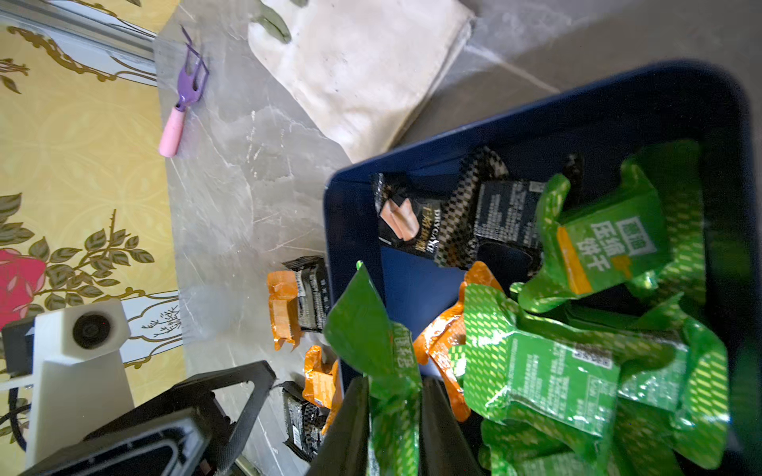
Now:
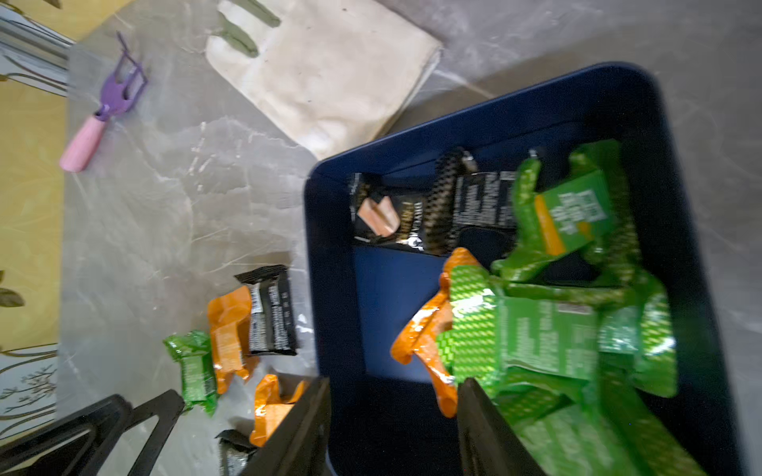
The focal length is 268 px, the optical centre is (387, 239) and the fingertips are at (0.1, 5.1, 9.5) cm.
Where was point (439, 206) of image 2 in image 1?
[456, 218]
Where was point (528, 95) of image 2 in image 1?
[562, 103]
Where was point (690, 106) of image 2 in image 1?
out of view
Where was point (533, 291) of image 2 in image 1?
[550, 326]
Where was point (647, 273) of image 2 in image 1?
[703, 325]
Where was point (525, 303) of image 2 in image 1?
[537, 340]
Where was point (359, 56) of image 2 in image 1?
[384, 35]
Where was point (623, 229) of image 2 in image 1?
[687, 258]
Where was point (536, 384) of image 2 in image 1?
[538, 426]
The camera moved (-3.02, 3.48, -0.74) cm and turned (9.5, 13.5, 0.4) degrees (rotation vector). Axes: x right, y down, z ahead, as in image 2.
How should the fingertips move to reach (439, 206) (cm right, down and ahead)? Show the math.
In image 1: (456, 218)
Lens distortion: small
Without the rotation = (456, 218) rotated by (-9.5, -13.5, -0.4) degrees = (391, 262)
Parallax in y = 262 - 206 = 56 px
Pixels from centre = 262 - 239 = 23 px
Depth = (focal length * move down - pixels from centre * move ahead) / parallax = (268 * 3.48 - 23 * (-0.74)) / 56 = (932.64 - (-17.02)) / 56 = 949.66 / 56 = 17.0 cm
Right of the camera: about 3.3 cm
Down from the camera: about -1.9 cm
From the fingertips = (right, down, depth) - fingertips = (3.3, -1.9, 17.0) - (0.1, 5.1, 9.5) = (3.2, -7.0, 7.5) cm
Between the fingers? no
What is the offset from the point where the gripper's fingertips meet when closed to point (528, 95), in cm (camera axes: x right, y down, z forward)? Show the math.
In image 1: (562, 103)
Lens distortion: small
Without the rotation = (562, 103) rotated by (-9.5, -13.5, -0.4) degrees = (475, 165)
Parallax in y = 165 - 95 = 70 px
Pixels from centre = 165 - 239 = -74 px
Depth = (focal length * move down - pixels from centre * move ahead) / parallax = (268 * 3.48 - (-74) * (-0.74)) / 70 = (932.64 - 54.76) / 70 = 877.88 / 70 = 12.5 cm
Right of the camera: about 6.6 cm
Down from the camera: about -6.2 cm
From the fingertips = (right, down, depth) - fingertips = (6.6, -6.2, 12.5) - (0.1, 5.1, 9.5) = (6.5, -11.3, 3.0) cm
Between the fingers? no
